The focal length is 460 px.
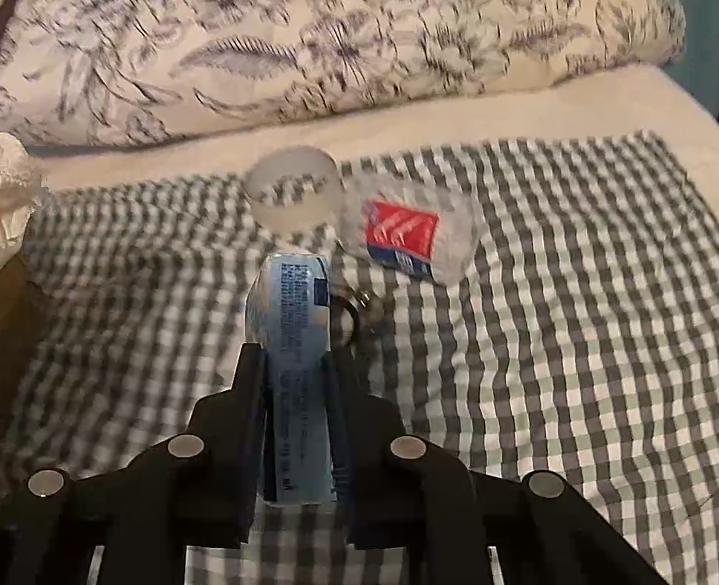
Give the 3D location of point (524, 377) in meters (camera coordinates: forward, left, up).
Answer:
(0.270, -0.103, -0.054)

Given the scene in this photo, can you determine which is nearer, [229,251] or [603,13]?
[229,251]

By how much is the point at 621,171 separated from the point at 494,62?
193mm

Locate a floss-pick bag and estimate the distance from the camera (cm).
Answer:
(403, 229), 29.1 cm

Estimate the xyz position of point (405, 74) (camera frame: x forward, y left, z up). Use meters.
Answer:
(0.444, -0.054, 0.226)

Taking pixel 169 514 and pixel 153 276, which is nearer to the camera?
pixel 169 514

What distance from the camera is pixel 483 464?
0.241 meters

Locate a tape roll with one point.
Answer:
[296,190]

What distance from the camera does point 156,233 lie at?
1.242ft

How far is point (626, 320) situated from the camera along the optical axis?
0.278m

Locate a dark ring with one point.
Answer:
(347,313)

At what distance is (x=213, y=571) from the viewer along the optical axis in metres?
0.205

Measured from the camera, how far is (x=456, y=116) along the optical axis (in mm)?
460

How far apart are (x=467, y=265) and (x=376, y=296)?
0.069 metres

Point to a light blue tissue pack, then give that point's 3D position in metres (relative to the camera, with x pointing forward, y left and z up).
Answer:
(293, 328), at (0.123, 0.018, -0.010)

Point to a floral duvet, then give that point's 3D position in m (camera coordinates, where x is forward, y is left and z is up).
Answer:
[333,17], at (0.421, 0.020, 0.288)

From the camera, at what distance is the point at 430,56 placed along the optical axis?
436mm

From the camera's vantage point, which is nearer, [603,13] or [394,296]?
[394,296]

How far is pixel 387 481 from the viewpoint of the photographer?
7.5 centimetres

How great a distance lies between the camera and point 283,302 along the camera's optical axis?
12.5 cm

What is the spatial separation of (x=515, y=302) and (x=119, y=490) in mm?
284

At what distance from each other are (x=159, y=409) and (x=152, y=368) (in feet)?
0.110
